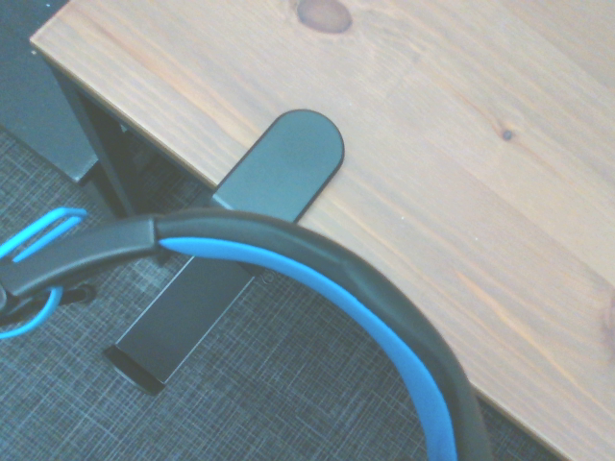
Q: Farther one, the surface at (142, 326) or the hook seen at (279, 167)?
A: the surface at (142, 326)
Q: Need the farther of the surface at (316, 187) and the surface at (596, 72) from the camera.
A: The surface at (596, 72) is farther.
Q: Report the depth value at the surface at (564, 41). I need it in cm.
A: Its depth is about 31.8 centimetres.
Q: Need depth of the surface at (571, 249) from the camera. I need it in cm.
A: Looks like 29.5 centimetres.
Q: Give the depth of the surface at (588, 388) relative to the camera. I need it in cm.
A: About 28.1 centimetres.
